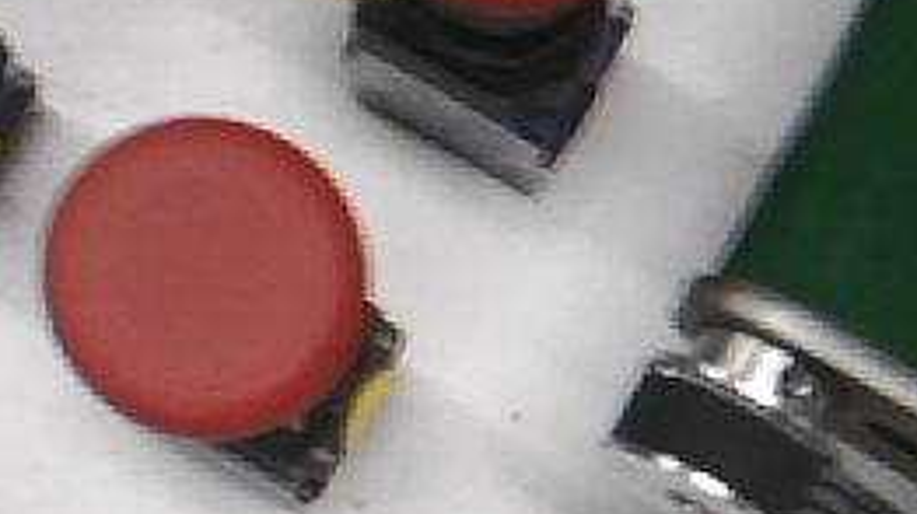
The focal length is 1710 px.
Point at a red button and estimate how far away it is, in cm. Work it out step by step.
Location: (208, 274)
Opposite edges: (47, 279), (365, 279)
Size in pixels = 365 - 47 = 318 px
Real size ≈ 3.7 cm
Distance = focal length * real size / size in pixels = 1710 * 3.7 / 318 = 19.9 cm
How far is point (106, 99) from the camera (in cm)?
27.8
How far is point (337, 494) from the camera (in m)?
0.271
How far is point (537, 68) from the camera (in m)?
0.242
